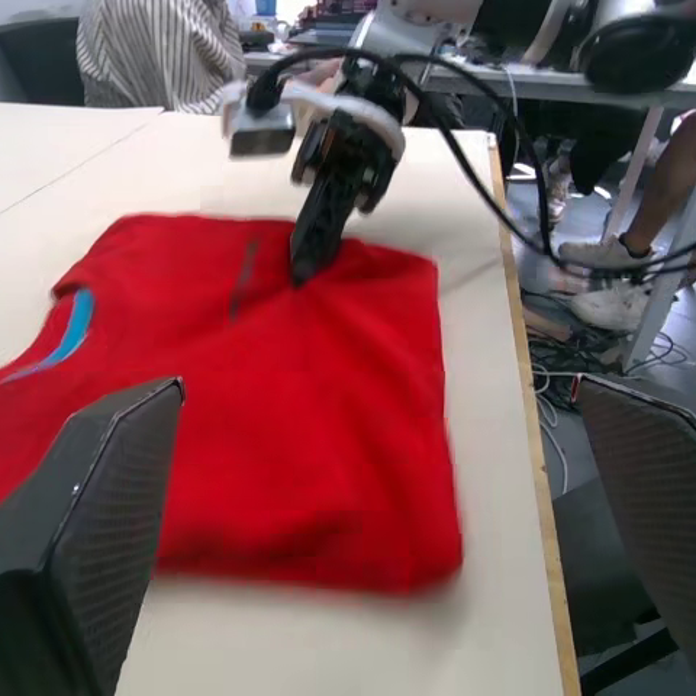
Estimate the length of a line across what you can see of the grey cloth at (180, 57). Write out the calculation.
True span ≈ 28.1 cm
Opposite edges: (77, 57), (242, 57)
Span in pixels = 242 − 77 = 165 px
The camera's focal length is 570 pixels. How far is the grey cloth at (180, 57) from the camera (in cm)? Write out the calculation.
Depth = focal length × true span ÷ span in pixels = 570 × 28.1 ÷ 165 = 97.1 cm
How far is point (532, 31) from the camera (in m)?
0.331
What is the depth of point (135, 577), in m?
0.074
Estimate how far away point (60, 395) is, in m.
0.258
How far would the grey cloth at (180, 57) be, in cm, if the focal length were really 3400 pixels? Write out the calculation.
Depth = focal length × true span ÷ span in pixels = 3400 × 28.1 ÷ 165 = 579.0 cm
